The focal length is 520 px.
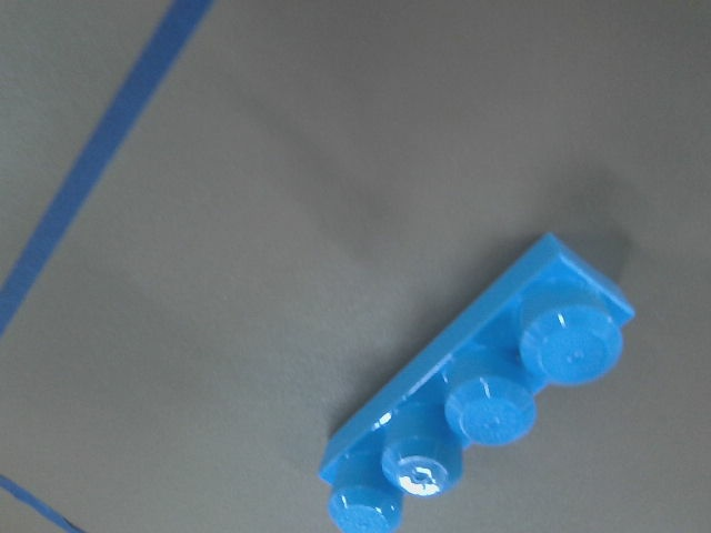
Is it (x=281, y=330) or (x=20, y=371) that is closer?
(x=281, y=330)

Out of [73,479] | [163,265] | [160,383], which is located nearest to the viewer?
[163,265]

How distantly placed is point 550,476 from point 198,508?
0.546ft

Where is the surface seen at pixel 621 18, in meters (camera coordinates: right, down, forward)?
(0.076, -0.072, 0.148)

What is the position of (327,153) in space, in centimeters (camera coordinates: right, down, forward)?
(-1.0, -3.9, 17.5)

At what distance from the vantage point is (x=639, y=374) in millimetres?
193

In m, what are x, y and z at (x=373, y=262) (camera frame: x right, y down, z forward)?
(0.006, -0.003, 0.188)

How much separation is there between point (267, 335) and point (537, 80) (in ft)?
0.439

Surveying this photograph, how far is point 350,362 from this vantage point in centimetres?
20.7

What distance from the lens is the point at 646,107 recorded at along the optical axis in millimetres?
156

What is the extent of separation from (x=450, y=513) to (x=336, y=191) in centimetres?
15.5

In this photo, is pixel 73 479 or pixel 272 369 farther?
pixel 73 479

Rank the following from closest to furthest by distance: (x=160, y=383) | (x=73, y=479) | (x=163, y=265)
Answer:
(x=163, y=265), (x=160, y=383), (x=73, y=479)

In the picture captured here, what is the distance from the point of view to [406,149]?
17.0 centimetres

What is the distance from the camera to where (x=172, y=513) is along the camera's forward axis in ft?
0.848

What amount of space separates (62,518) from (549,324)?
0.894 ft

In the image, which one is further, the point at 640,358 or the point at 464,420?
the point at 640,358

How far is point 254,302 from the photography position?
202 mm

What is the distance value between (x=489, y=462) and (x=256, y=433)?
0.333 feet

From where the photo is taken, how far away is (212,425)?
9.10 inches

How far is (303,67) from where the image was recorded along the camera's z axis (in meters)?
0.165

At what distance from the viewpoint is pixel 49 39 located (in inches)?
6.83

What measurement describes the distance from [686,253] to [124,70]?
0.198 metres
